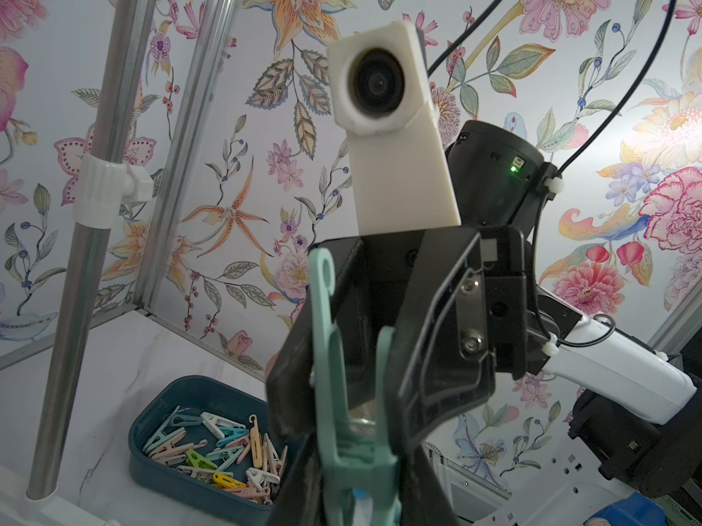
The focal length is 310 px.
**Is the dark blue tray at (166, 474) positioned less than 600 mm from the arm's fingertips? Write 1 for yes and 0 for no.**
1

